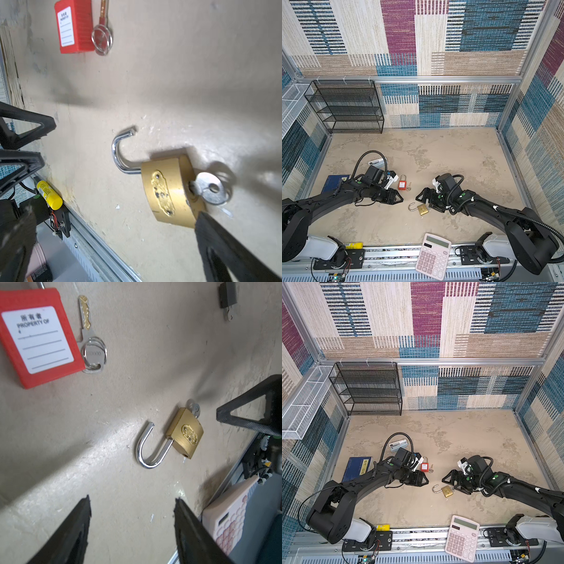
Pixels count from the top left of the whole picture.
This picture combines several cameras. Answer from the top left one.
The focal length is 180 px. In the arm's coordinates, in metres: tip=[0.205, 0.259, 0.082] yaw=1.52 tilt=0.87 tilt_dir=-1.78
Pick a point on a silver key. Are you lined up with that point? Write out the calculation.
Silver key: pixel (210, 187)
Spot straight below the gripper: (167, 182)
Offset right in the picture ≈ 0.024 m
Offset up in the picture ≈ 0.004 m
Picture right, in the arm's axes = (cos(yaw), sin(yaw)) = (cos(1.52), sin(1.52)) = (0.051, 0.999)
Picture up, in the arm's axes = (-sin(yaw), cos(yaw)) = (-0.999, 0.051)
Move = offset right × picture right + offset up × picture up = 0.024 × (0.051, 0.999) + 0.004 × (-0.999, 0.051) = (-0.003, 0.024) m
Target = tip + move = (0.205, 0.259) + (-0.003, 0.024) = (0.202, 0.283) m
Length of the move = √((-0.003)² + 0.024²) = 0.024 m
Lined up (within 0.02 m)? 0.024 ≥ 0.02, so no
